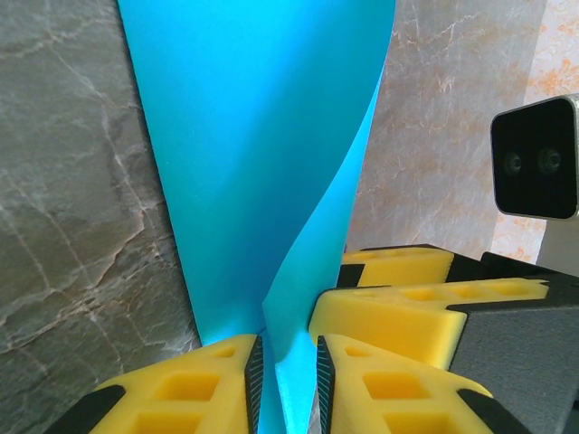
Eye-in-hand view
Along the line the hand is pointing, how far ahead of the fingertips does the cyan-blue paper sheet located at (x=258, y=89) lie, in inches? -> Around 1.1 inches
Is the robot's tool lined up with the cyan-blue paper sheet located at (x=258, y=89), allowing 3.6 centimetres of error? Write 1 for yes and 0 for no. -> 0
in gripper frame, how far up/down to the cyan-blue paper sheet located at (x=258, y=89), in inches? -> Up 2.4 inches
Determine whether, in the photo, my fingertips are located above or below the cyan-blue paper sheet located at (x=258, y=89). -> Below
